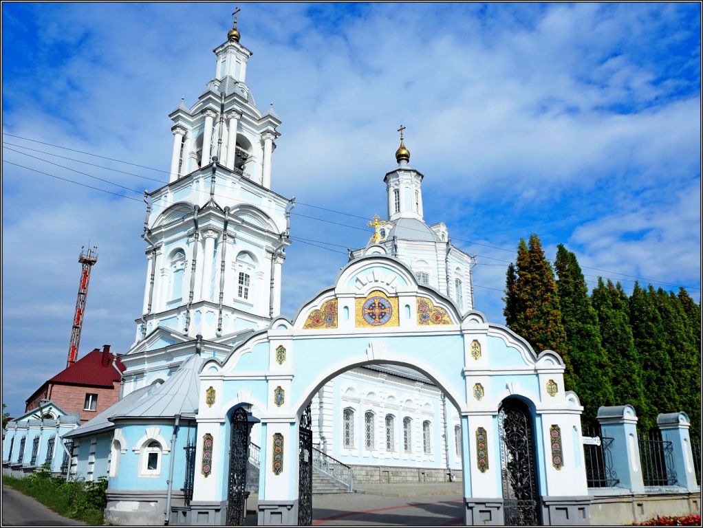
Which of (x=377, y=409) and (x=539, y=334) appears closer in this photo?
(x=539, y=334)

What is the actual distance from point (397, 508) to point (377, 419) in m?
12.4

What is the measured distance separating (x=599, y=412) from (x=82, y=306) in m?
49.4

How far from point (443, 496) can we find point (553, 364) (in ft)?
40.4

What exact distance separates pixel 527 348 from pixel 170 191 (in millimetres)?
21723

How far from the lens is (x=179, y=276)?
92.0 feet

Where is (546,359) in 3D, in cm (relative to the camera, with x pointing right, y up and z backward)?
(411, -201, -1238)

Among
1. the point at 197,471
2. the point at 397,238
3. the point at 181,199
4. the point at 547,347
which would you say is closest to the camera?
the point at 197,471

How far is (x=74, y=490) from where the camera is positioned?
16375 mm

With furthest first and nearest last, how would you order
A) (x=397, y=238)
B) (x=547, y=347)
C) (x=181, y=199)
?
(x=397, y=238) → (x=181, y=199) → (x=547, y=347)

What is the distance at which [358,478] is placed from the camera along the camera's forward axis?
1033 inches

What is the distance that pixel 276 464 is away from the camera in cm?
1264

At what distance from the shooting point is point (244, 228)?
2838cm

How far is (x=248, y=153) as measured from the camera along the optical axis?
31422 millimetres

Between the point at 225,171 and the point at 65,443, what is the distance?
1354 cm

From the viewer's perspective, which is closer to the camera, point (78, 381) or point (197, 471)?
point (197, 471)

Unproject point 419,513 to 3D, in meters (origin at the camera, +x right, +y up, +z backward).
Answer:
(1.84, -6.71, -15.77)

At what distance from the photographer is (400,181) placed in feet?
127

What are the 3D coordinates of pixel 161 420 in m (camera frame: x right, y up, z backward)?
(-4.68, -3.87, -14.52)

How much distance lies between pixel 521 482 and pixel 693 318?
18.9 meters

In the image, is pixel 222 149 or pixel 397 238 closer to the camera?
pixel 222 149

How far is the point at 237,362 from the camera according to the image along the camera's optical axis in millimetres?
13406

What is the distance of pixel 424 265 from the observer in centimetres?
3506
